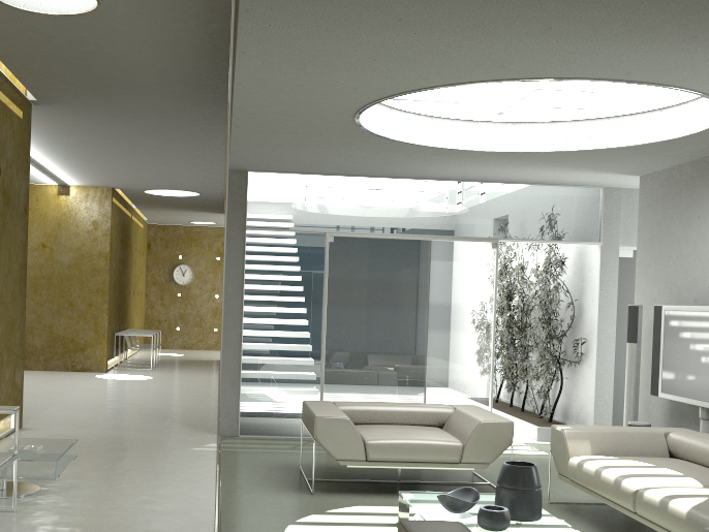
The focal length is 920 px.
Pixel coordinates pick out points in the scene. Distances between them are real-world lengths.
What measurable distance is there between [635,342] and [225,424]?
3.99 m

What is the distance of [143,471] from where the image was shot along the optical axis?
7.09 meters

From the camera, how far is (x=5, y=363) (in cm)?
833

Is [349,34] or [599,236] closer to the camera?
[349,34]

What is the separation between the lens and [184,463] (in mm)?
7534

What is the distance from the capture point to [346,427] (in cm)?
659

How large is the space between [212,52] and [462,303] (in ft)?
12.6

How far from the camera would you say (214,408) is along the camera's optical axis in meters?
11.4

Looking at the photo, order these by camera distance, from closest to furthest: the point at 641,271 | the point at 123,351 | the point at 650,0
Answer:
the point at 650,0 → the point at 641,271 → the point at 123,351

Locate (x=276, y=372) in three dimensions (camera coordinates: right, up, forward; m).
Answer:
(-0.79, -1.08, 9.27)

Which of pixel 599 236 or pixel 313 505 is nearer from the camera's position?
pixel 313 505

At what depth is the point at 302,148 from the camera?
25.8 feet

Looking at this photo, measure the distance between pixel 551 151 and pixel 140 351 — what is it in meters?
16.5

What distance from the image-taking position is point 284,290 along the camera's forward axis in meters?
9.31

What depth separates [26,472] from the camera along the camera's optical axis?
19.5ft

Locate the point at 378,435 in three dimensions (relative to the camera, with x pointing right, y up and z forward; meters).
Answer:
(0.18, -1.26, 6.76)

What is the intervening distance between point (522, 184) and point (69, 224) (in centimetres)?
919

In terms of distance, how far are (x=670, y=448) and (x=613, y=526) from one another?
0.77 meters

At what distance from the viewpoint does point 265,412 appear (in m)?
9.24

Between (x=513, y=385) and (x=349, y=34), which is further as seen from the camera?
(x=513, y=385)

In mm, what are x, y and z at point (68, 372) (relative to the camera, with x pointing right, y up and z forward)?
(-5013, -1862, 15709)

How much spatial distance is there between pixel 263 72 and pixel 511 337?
7.08 m

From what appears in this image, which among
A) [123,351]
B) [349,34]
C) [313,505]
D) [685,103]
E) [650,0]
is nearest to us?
[650,0]
